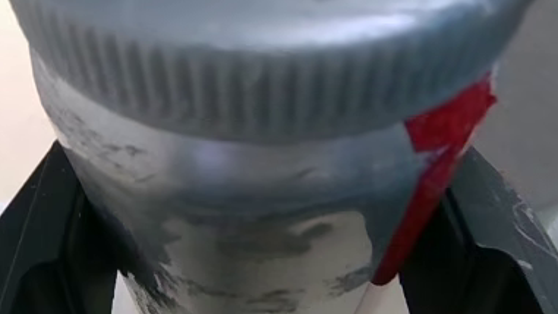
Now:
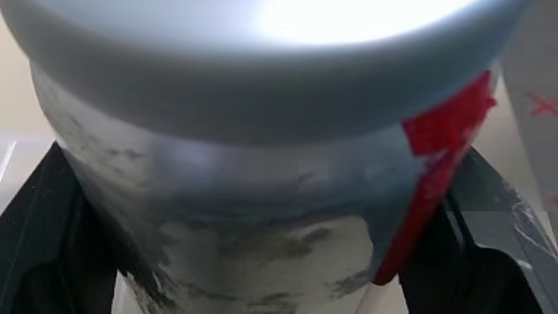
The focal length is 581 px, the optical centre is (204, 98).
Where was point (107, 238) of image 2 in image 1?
on the gripper
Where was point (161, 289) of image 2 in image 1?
on the gripper
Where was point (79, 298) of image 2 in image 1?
on the gripper
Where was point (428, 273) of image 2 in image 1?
on the gripper
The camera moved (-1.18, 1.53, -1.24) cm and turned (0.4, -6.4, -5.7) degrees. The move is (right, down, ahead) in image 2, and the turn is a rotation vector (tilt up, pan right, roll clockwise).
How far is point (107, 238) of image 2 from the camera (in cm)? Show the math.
Match in image 1: it moves with the camera, so can't triangulate
Depth ≈ 9.5 cm
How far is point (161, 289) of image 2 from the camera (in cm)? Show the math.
Match in image 1: it moves with the camera, so can't triangulate
Depth ≈ 9.3 cm
